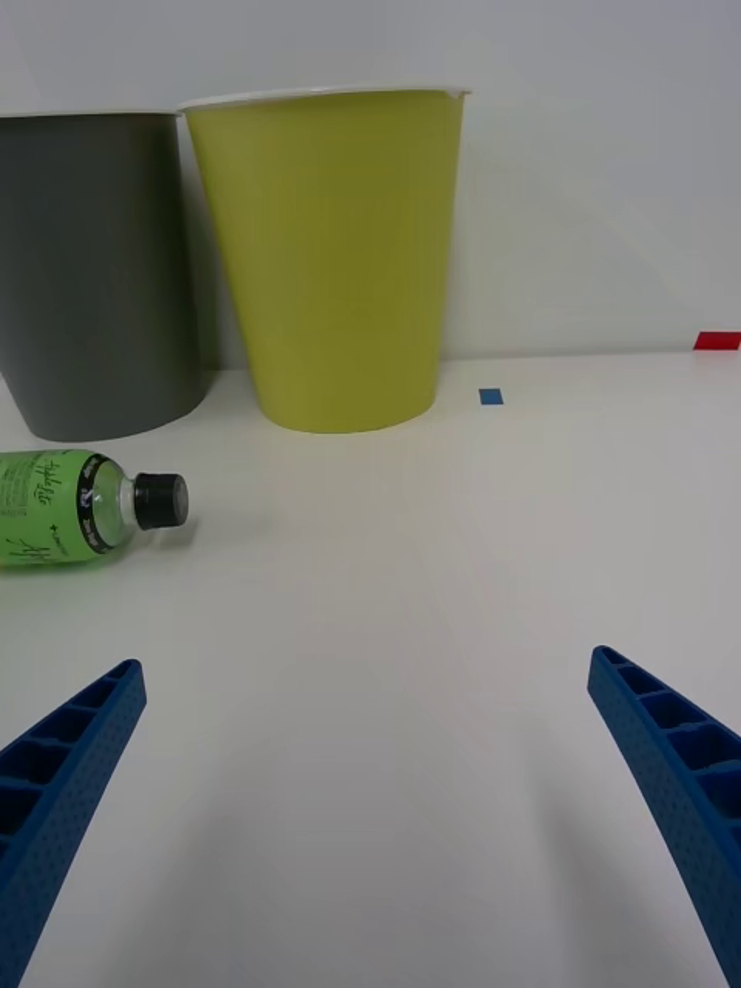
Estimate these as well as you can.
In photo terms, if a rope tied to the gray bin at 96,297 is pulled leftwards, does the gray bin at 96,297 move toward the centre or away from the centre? Away from the centre
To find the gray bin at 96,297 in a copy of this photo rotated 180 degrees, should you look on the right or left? Right
